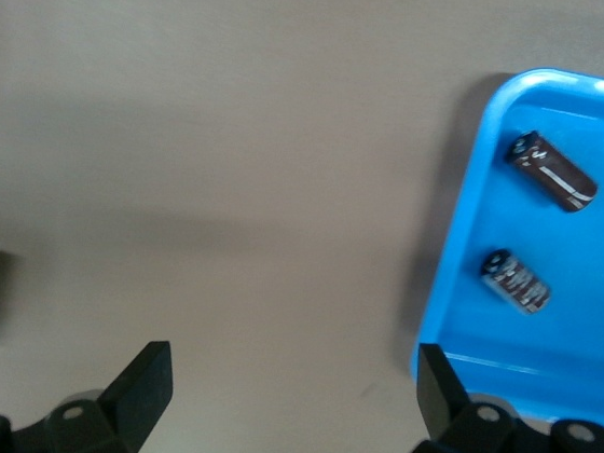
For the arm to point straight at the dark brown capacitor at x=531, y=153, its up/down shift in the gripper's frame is 8.8 centimeters up.
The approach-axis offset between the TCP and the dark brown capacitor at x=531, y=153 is 12.8 centimeters.
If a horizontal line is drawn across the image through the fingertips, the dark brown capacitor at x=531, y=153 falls above it.
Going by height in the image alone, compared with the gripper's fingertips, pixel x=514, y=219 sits higher.
